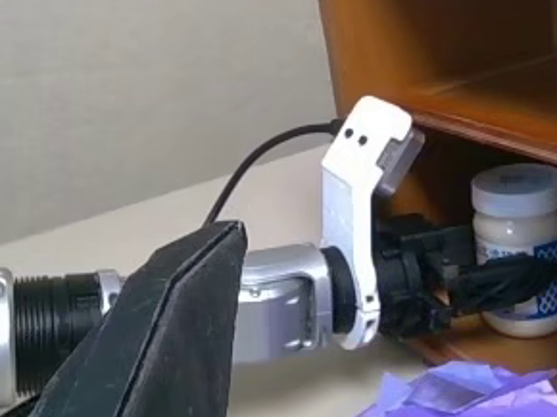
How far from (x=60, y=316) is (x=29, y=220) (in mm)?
446

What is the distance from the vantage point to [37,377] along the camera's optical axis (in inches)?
12.80

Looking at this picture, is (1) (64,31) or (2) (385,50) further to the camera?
(1) (64,31)

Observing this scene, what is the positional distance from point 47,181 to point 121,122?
0.090m

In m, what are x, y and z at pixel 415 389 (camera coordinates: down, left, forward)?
(0.065, -0.050, 0.272)

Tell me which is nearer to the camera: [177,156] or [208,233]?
[208,233]

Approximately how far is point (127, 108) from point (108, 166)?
0.060 meters

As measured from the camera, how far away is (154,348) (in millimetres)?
80

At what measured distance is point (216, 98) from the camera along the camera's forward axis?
0.781m

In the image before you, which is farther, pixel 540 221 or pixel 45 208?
pixel 45 208

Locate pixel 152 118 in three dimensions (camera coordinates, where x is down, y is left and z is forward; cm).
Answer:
(-9.0, 12.3, 76.3)

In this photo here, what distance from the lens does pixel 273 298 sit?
348 millimetres

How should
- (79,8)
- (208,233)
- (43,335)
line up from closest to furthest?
1. (208,233)
2. (43,335)
3. (79,8)

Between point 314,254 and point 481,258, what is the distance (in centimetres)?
9.5

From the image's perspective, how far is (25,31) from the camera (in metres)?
0.694

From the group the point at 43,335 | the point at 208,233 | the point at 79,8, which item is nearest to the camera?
the point at 208,233

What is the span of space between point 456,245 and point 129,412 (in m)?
0.335

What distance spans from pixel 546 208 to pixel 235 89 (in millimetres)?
461

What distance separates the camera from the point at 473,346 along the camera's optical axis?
398mm

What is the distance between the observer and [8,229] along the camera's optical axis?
29.22 inches

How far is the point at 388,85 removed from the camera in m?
0.413

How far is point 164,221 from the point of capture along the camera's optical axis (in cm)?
70.7

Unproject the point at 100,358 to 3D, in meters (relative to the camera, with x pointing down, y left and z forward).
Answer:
(0.015, 0.018, 0.079)
